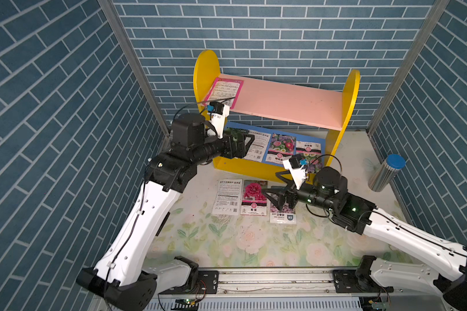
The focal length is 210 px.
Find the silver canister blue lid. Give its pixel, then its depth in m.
(382, 179), 0.921 m
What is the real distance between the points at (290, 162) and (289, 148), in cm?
38.8
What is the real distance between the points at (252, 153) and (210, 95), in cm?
30.8
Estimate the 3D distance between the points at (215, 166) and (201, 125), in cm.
59.9
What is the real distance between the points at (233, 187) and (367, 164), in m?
0.69
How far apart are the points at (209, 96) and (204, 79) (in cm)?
8.4
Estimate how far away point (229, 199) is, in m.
0.96
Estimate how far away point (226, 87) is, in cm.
80.2
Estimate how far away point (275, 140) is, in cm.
99.5
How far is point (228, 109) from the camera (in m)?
0.57
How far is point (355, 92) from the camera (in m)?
0.62
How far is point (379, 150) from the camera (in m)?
1.21
